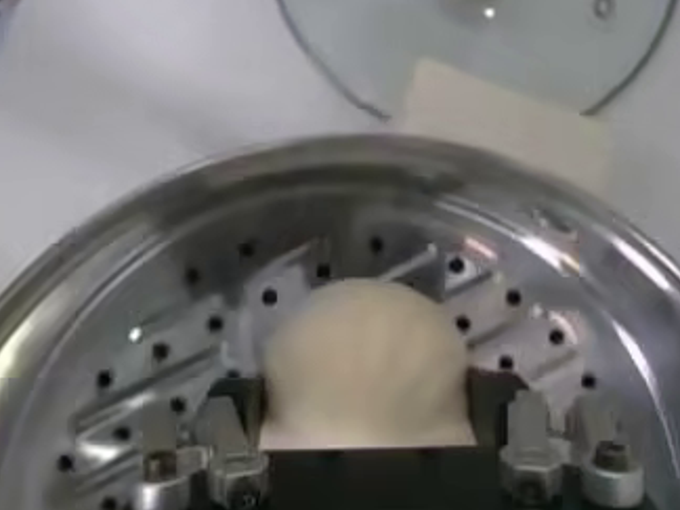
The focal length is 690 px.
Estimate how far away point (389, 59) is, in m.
0.454
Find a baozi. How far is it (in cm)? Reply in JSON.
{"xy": [364, 357], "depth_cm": 22.7}
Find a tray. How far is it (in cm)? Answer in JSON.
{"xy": [103, 445], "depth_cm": 28.3}
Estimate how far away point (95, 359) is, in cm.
28.0
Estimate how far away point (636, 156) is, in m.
0.461
